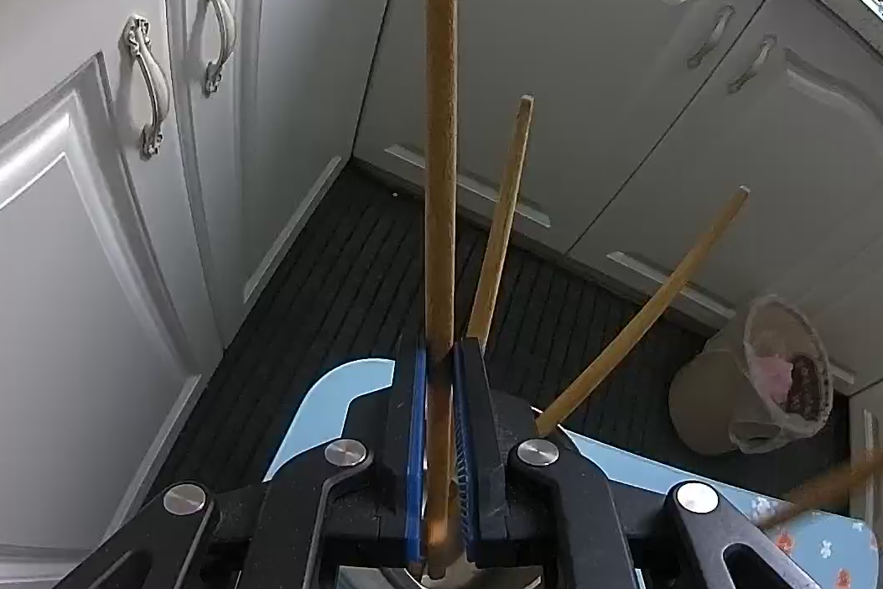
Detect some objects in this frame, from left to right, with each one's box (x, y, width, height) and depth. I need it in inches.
1. trash bin: [668, 296, 165, 159]; 30.5 in
2. pink cloth: [751, 356, 41, 50]; 31.4 in

